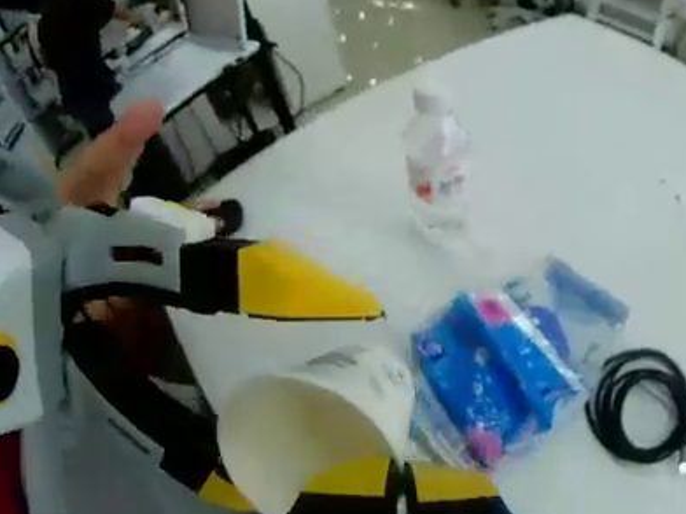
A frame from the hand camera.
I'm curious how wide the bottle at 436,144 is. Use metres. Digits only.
0.054
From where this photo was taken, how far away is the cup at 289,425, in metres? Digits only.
0.118
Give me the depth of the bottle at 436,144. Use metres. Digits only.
0.294
